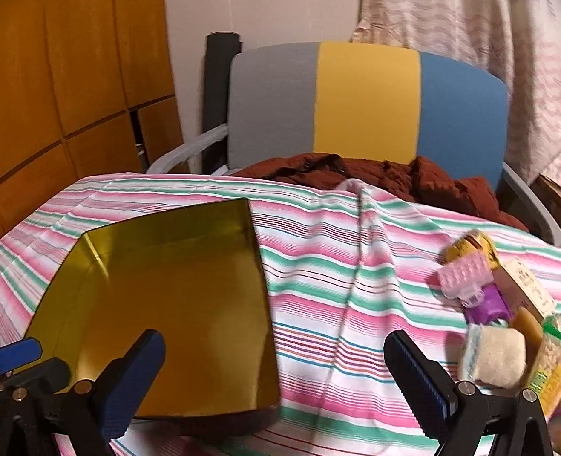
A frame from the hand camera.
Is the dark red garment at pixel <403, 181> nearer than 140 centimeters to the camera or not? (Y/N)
Y
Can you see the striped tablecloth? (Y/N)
Y
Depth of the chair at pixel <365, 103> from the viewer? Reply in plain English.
The depth at the chair at pixel <365, 103> is 82.7 centimeters.
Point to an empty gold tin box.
<172, 317>
